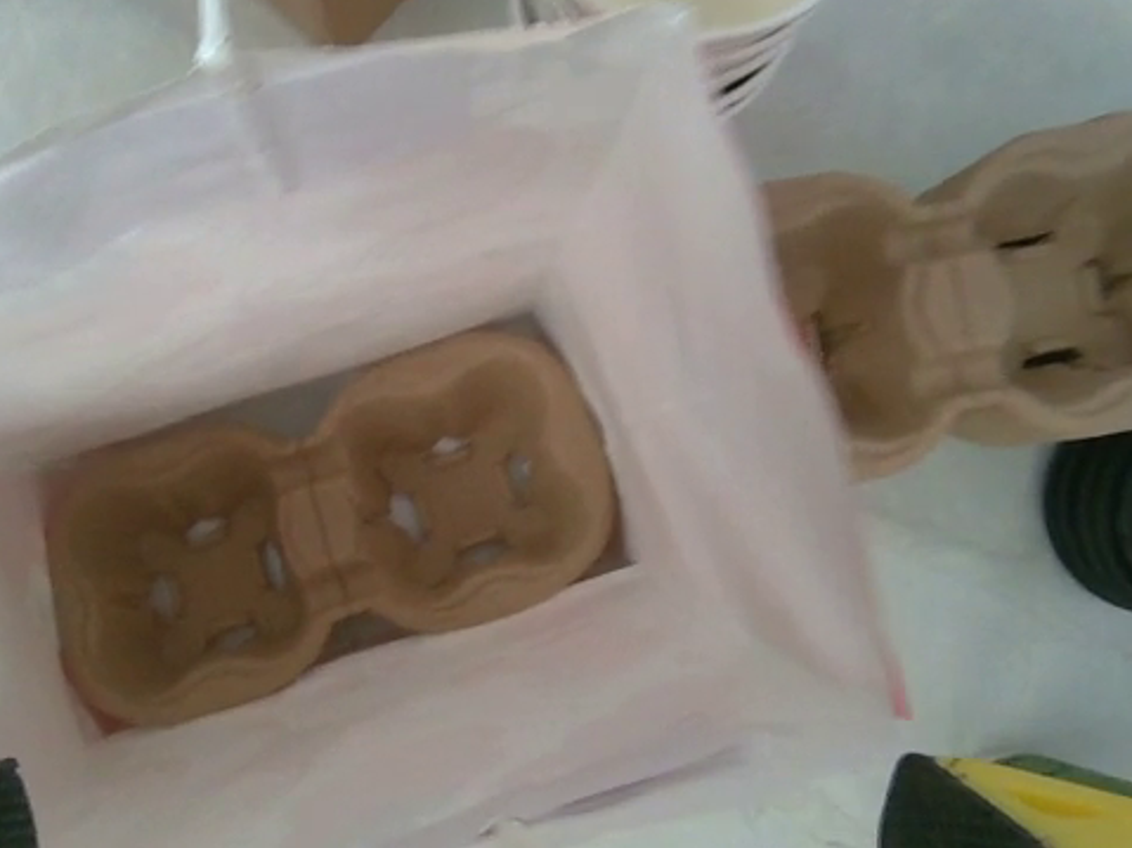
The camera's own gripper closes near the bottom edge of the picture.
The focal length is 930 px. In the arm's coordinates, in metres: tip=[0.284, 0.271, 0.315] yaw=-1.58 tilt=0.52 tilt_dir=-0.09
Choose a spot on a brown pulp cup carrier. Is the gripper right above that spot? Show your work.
Brown pulp cup carrier: at (443, 501)
Going straight down, the gripper lands at: (420, 595)
Offset right in the image ≈ 0.011 m
Offset up in the image ≈ 0.035 m
Image right, in the arm's axes = (cos(yaw), sin(yaw)) = (cos(-1.58), sin(-1.58)) = (-0.009, -1.000)
Image up, in the arm's axes = (-sin(yaw), cos(yaw)) = (1.000, -0.009)
Move = offset right × image right + offset up × image up = 0.011 × (-0.009, -1.000) + 0.035 × (1.000, -0.009) = (0.035, -0.011) m
New position = tip + move = (0.284, 0.271) + (0.035, -0.011) = (0.319, 0.260) m
Length of the move = √(0.035² + (-0.011)²) = 0.037 m
Lined up (within 0.02 m)? 0.037 ≥ 0.02, so no
